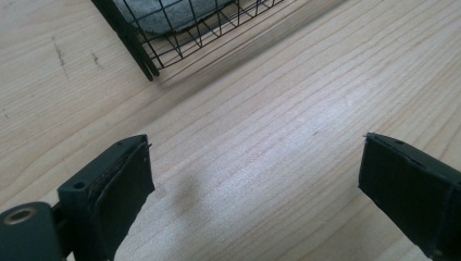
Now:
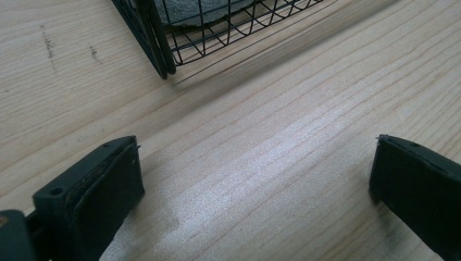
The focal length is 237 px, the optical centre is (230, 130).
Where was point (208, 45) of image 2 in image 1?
[186, 47]
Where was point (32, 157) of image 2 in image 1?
[57, 147]
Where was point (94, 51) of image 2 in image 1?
[96, 58]
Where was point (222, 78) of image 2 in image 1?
[200, 76]
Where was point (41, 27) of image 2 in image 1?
[53, 39]
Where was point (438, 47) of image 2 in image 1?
[393, 35]
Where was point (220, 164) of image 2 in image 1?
[196, 148]
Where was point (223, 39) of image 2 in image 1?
[199, 41]
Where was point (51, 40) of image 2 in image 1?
[61, 50]
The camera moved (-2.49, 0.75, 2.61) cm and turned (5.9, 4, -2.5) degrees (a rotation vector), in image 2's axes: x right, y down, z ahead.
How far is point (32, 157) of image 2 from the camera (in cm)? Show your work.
In image 1: (57, 147)
Lens distortion: small
Corrected for the turn = (57, 147) rotated by (-5.9, -4, 2.5) degrees = (27, 165)
Parallax in y = 165 - 157 = 8 px, too small to triangulate
Estimated depth ≈ 10.9 cm
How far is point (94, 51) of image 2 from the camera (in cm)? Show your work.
In image 1: (96, 58)
Lens distortion: small
Corrected for the turn = (96, 58) rotated by (-5.9, -4, 2.5) degrees = (80, 75)
Parallax in y = 75 - 51 = 24 px
Pixels from centre = 75 - 130 = -55 px
Depth = (focal length · move down - pixels from centre · move ahead) / parallax = (237 · 0.75 - (-55) · 2.61) / 24 = (177.75 - (-143.55)) / 24 = 321.3 / 24 = 13.4 cm
